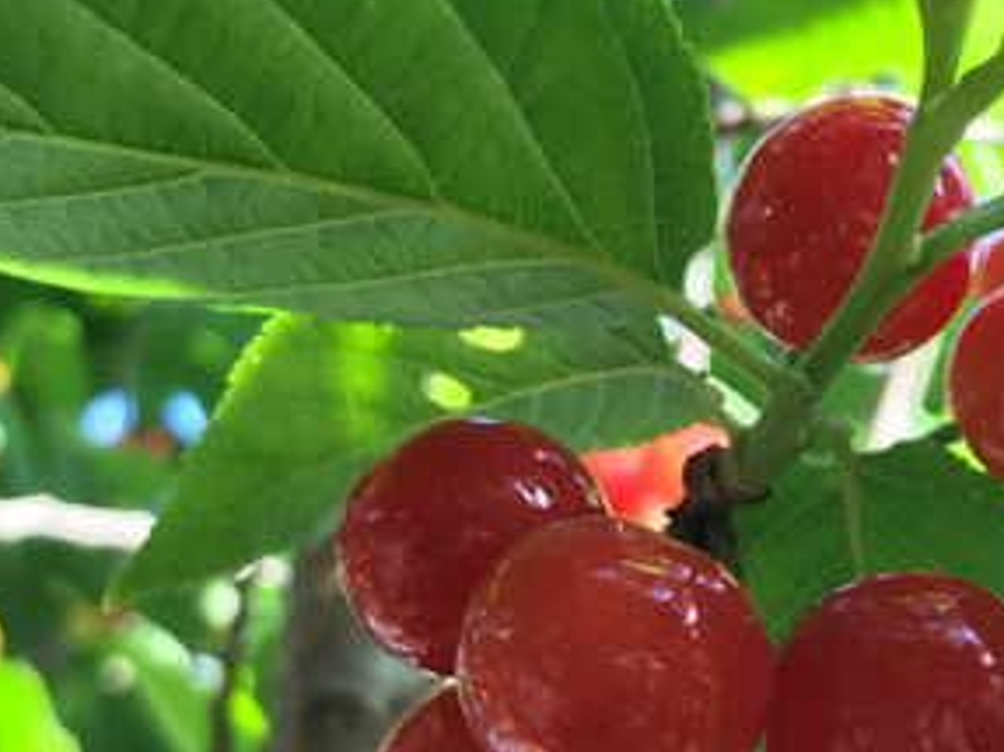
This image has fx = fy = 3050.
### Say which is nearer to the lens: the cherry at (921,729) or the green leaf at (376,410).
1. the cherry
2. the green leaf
1

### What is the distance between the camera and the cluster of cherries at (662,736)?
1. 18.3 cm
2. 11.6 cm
1

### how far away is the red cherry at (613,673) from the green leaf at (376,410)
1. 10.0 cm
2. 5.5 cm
2

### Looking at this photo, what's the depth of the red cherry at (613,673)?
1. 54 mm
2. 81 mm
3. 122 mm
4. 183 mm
4

